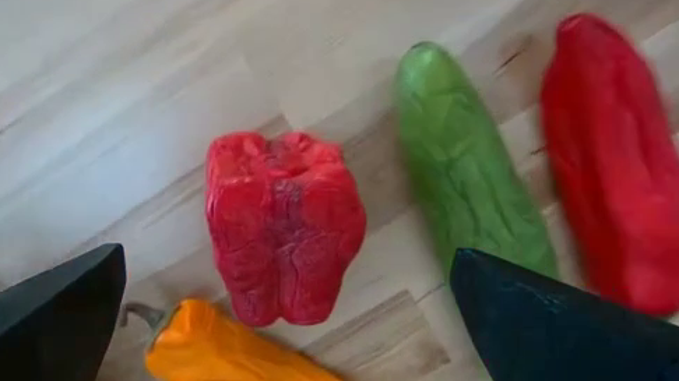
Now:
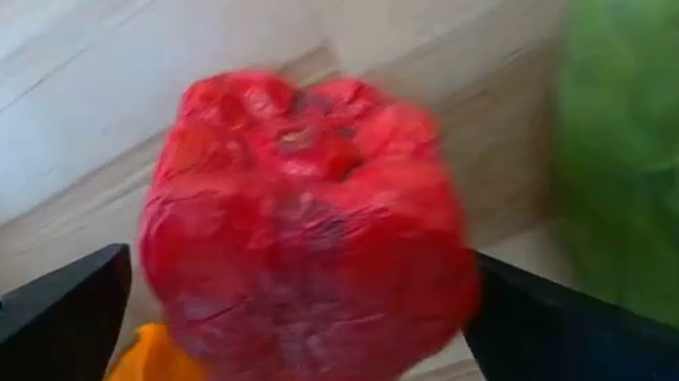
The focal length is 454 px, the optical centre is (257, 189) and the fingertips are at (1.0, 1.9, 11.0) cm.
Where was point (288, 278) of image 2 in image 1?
[280, 218]
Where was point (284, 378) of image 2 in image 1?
[280, 286]
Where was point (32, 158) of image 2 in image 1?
[101, 199]
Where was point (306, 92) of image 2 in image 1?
[273, 141]
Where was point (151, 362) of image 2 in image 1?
[189, 320]
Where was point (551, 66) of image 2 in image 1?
[396, 120]
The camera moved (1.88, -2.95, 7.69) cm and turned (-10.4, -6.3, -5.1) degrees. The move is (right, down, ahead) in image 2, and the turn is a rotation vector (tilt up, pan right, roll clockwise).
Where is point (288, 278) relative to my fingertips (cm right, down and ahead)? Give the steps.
In image 1: (280, 218)
Lens distortion: small
With the camera's turn undone = (280, 218) rotated by (10.4, 6.3, 5.1) degrees = (332, 139)
Parallax in y = 139 - 278 = -139 px
Pixels from centre = 139 - 189 = -50 px
Depth = (focal length * move down - pixels from centre * move ahead) / parallax = (454 * (-2.95) - (-50) * 7.69) / (-139) = (-1339.3 - (-384.5)) / (-139) = -954.8 / (-139) = 6.9 cm
Right of the camera = (x - centre x) * depth / focal length = (288 - 257) * 6.9 / 454 = 0.5 cm
Down from the camera = (y - centre y) * depth / focal length = (278 - 189) * 6.9 / 454 = 1.4 cm
From the fingertips = (right, down, depth) - fingertips = (0.5, 1.4, 6.9) - (1.0, 1.9, 11.0) = (-0.5, -0.5, -4.1) cm
Would closing now pinch that exact spot? no
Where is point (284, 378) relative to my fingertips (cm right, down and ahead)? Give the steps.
In image 1: (280, 286)
Lens distortion: small
With the camera's turn undone = (280, 286) rotated by (10.4, 6.3, 5.1) degrees = (325, 207)
Parallax in y = 207 - 378 = -171 px
Pixels from centre = 207 - 189 = 18 px
Depth = (focal length * move down - pixels from centre * move ahead) / parallax = (454 * (-2.95) - 18 * 7.69) / (-171) = (-1339.3 - 138.42) / (-171) = -1477.72 / (-171) = 8.6 cm
Right of the camera = (x - centre x) * depth / focal length = (284 - 257) * 8.6 / 454 = 0.5 cm
Down from the camera = (y - centre y) * depth / focal length = (378 - 189) * 8.6 / 454 = 3.6 cm
From the fingertips = (right, down, depth) - fingertips = (0.5, 3.6, 8.6) - (1.0, 1.9, 11.0) = (-0.5, 1.7, -2.4) cm
Would closing now pinch that exact spot? maybe
